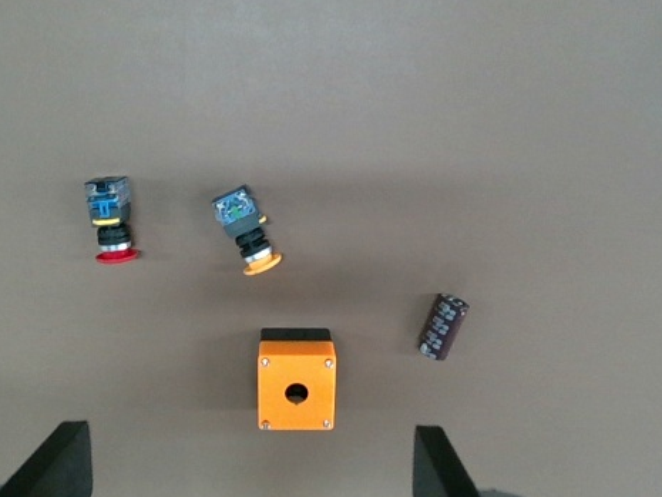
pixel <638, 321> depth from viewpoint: 59.9 centimetres
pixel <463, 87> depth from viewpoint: 51.4 centimetres
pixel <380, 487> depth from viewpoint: 63.1 centimetres
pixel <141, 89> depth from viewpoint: 48.7 centimetres
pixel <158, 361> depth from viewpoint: 56.4 centimetres
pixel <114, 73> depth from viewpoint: 48.1 centimetres
